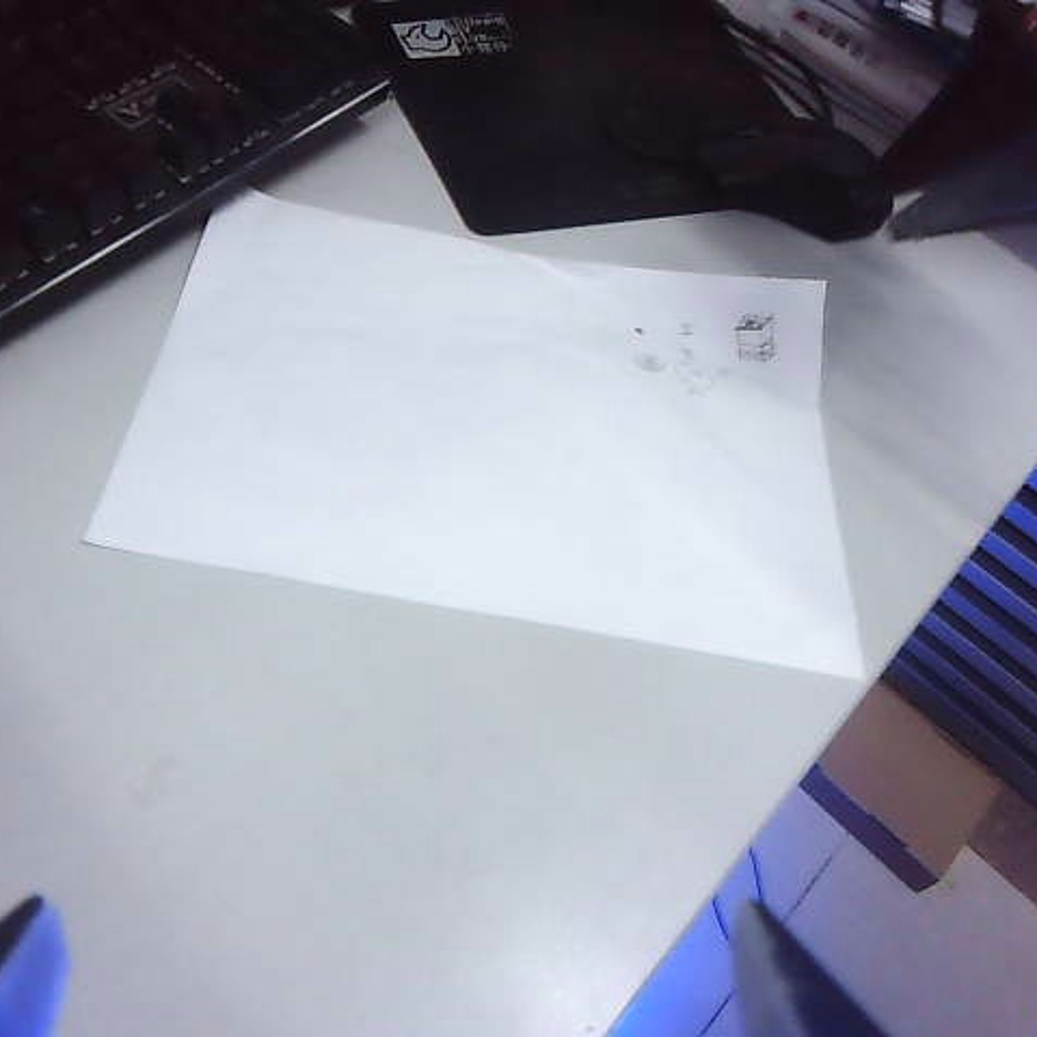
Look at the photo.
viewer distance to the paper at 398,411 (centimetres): 41.1
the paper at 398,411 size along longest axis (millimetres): 291
